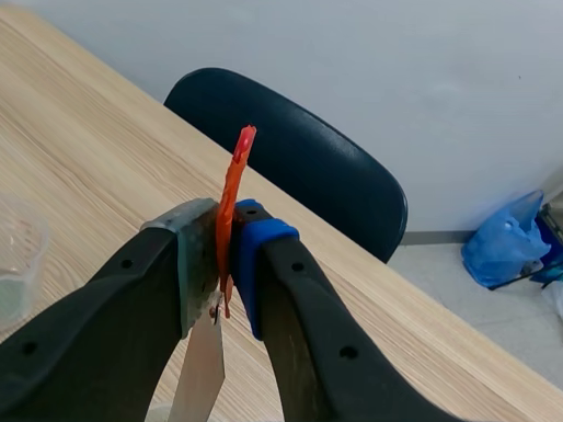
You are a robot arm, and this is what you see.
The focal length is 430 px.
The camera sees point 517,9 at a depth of 1100 millimeters.
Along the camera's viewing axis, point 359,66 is 1091 millimeters out.
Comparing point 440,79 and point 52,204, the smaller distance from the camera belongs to point 52,204.
